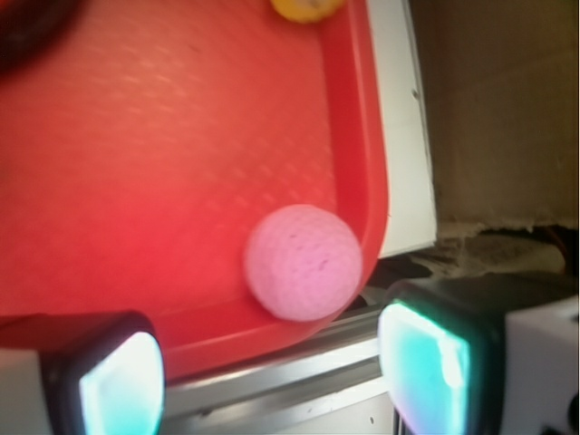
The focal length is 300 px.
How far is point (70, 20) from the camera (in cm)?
10.0
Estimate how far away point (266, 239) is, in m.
0.098
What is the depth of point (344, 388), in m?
0.122
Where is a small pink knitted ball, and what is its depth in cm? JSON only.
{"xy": [304, 262], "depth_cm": 9.4}
